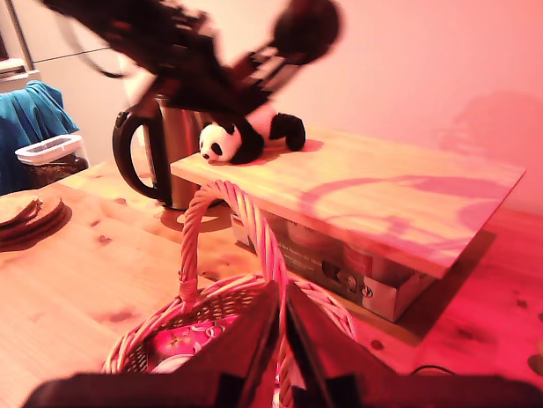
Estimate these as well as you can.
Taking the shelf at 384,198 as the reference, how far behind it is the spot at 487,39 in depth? It's 0.149m deeper.
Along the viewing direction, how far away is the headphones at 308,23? 0.414m or so.
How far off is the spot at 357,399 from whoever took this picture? Maybe 0.053m.
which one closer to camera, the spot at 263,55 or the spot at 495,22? The nearer one is the spot at 263,55.
